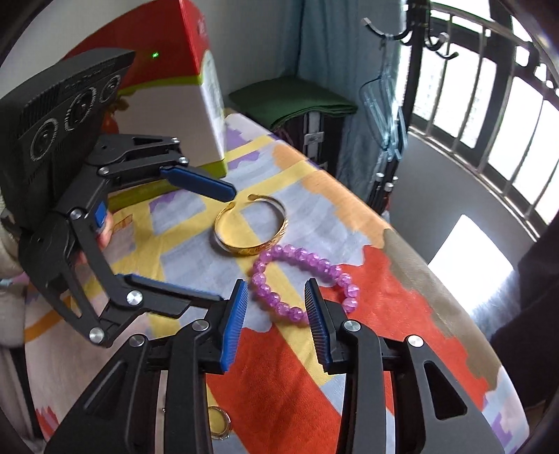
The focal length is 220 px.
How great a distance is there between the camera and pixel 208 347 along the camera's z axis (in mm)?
71

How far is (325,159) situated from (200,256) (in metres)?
0.752

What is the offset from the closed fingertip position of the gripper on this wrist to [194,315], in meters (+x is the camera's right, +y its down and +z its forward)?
(-0.060, 0.023, 0.012)

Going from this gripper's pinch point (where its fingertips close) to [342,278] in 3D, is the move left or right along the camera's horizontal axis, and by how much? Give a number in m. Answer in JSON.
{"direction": "right", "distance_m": 0.046}

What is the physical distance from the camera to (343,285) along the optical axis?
0.142m

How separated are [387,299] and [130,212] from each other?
284 millimetres

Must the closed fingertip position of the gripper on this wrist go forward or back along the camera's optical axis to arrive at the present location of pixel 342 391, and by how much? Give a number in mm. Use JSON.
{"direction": "back", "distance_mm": 28}

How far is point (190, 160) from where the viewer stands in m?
0.208

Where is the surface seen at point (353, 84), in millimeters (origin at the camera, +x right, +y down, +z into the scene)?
(274, -520, 577)

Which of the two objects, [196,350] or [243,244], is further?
[243,244]

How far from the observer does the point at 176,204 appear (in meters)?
0.219

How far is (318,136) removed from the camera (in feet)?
2.304

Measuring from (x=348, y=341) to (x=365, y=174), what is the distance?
83.6 centimetres

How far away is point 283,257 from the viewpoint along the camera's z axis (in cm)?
16.5

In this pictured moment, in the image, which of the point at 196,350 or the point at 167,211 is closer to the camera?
the point at 196,350

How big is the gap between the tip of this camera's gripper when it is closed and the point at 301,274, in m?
0.033

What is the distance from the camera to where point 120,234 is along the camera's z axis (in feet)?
0.665

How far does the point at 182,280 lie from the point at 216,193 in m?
0.075

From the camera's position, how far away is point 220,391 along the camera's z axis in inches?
4.24

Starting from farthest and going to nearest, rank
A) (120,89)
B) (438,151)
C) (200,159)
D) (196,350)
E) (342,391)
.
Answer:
1. (438,151)
2. (200,159)
3. (120,89)
4. (342,391)
5. (196,350)

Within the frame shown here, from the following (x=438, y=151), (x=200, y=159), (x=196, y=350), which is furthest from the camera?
(x=438, y=151)

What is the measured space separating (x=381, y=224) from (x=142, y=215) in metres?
0.252

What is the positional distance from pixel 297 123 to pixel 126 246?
2.031 ft

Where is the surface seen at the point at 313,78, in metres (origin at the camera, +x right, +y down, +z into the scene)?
(0.174, -0.698, 0.769)

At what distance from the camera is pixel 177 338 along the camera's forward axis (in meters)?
0.069

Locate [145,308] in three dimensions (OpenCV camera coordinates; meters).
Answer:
(-0.062, 0.036, 0.086)

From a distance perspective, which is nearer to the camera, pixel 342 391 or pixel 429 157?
pixel 342 391
